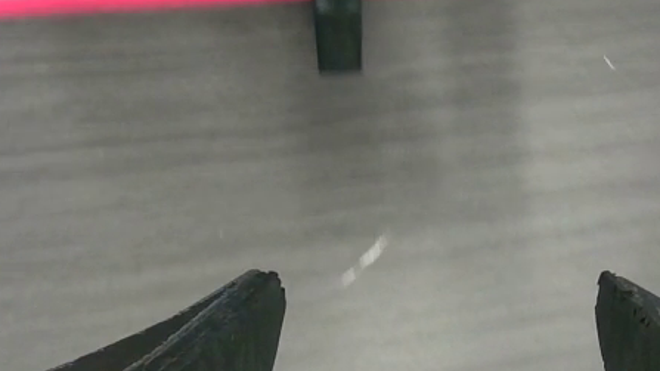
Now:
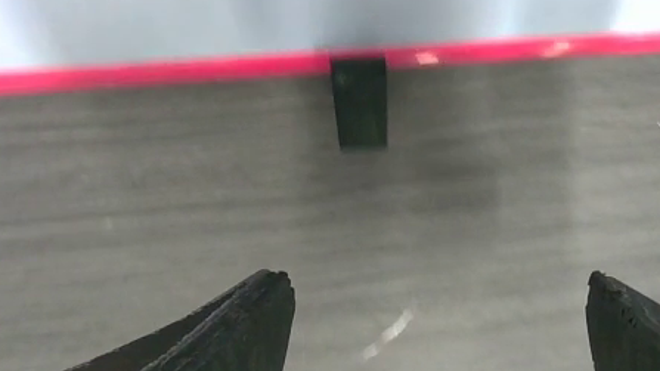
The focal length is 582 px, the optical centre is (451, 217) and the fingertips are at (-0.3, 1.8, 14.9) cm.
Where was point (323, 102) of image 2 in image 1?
[303, 28]
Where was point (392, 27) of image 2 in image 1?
out of view
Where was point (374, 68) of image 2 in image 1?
out of view
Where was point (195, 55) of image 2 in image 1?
out of view
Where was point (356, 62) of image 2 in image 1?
out of view
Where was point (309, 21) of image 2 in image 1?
out of view
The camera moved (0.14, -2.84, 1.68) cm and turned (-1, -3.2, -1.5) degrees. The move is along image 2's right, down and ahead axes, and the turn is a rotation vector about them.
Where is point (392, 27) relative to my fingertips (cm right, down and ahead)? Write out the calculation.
Match in image 1: out of view, so can't triangulate
Depth by eye ~ 13.6 cm
Right of the camera = (x - centre x) * depth / focal length = (392 - 451) * 13.6 / 582 = -1.4 cm
Down from the camera = (y - centre y) * depth / focal length = (27 - 217) * 13.6 / 582 = -4.4 cm
From the fingertips = (right, down, depth) - fingertips = (-1.4, -4.4, 13.6) - (-0.3, 1.8, 14.9) = (-1.1, -6.2, -1.3) cm
Is that point where the fingertips would close? no
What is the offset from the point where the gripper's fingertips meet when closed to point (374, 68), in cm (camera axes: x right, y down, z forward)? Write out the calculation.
Match in image 1: out of view, so can't triangulate
Depth by eye ~ 13.9 cm
Right of the camera = (x - centre x) * depth / focal length = (374 - 451) * 13.9 / 582 = -1.8 cm
Down from the camera = (y - centre y) * depth / focal length = (68 - 217) * 13.9 / 582 = -3.6 cm
From the fingertips = (right, down, depth) - fingertips = (-1.8, -3.6, 13.9) - (-0.3, 1.8, 14.9) = (-1.5, -5.4, -1.0) cm
Is that point where the fingertips would close? no
